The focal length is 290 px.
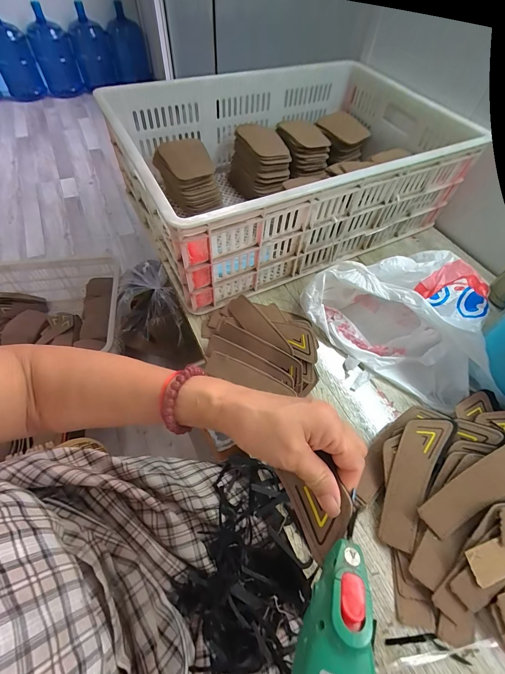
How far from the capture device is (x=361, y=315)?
0.53m

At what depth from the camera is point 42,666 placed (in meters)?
0.15

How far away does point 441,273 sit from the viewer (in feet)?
1.53

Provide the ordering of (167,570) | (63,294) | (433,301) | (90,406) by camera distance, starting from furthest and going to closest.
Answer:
(63,294), (433,301), (167,570), (90,406)

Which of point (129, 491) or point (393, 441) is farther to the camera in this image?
point (393, 441)

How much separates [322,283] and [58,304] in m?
1.19

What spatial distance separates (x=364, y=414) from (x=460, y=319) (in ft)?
0.62

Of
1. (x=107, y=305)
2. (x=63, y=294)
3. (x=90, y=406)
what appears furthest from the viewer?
(x=63, y=294)

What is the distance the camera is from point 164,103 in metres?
0.64

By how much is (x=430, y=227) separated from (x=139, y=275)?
84.2cm

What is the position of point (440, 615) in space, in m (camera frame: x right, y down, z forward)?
(0.193, 0.287, 0.302)

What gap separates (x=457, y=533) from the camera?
1.030ft

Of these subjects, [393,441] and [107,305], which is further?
[107,305]

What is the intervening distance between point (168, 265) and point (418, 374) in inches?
18.53

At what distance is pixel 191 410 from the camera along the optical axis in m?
0.23

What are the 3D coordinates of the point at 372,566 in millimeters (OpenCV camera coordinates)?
(133, 255, 326)

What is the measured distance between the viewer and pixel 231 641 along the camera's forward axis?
0.30m

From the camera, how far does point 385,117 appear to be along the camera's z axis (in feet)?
2.37

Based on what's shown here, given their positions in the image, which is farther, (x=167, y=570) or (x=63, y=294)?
(x=63, y=294)

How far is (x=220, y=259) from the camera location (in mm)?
429

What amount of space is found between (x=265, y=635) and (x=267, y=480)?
0.468 ft

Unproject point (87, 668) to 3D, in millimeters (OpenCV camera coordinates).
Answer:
(-95, 190, 168)

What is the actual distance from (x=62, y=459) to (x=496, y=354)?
0.60m
